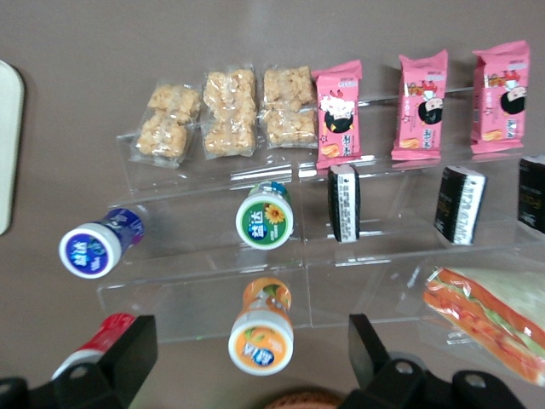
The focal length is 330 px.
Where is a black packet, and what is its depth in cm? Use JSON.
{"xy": [344, 203], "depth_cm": 33.9}
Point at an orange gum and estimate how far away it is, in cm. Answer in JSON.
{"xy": [261, 332], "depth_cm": 27.5}
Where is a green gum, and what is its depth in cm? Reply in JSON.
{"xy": [265, 217], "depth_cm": 31.6}
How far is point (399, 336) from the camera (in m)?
0.53
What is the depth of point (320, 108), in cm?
39.2
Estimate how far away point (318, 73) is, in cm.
38.9
